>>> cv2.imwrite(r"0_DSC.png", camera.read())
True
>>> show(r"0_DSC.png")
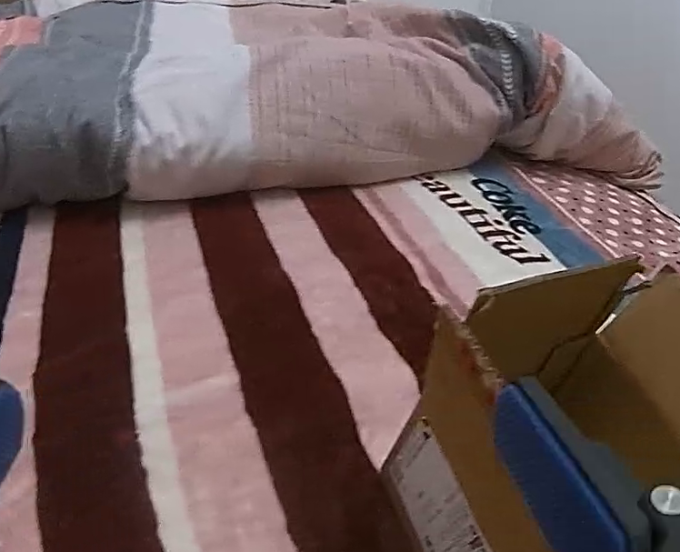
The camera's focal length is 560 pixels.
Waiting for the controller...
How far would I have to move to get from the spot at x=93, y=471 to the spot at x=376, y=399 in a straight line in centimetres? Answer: 21.2cm
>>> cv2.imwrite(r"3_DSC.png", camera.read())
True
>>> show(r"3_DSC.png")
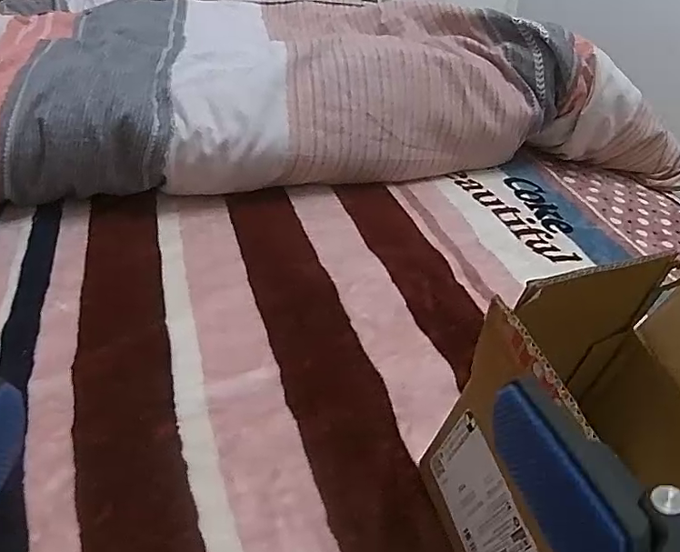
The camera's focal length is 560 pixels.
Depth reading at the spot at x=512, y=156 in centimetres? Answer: 86.5cm
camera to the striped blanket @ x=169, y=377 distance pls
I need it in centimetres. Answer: 39.4cm
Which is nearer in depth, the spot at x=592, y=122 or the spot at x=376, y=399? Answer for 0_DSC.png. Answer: the spot at x=376, y=399
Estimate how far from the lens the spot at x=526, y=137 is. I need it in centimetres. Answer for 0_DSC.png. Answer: 85.5cm
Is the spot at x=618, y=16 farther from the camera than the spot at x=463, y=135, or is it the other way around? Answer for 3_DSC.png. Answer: the spot at x=618, y=16
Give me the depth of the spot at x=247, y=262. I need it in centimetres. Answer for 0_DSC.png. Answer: 53.9cm
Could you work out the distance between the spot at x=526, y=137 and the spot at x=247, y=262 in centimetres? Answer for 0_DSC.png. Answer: 54.9cm
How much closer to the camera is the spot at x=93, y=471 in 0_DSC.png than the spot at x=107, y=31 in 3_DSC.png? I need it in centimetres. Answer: 36.5cm
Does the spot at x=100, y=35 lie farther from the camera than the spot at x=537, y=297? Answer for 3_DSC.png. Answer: yes
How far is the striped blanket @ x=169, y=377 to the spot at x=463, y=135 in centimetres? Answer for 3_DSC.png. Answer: 52.1cm
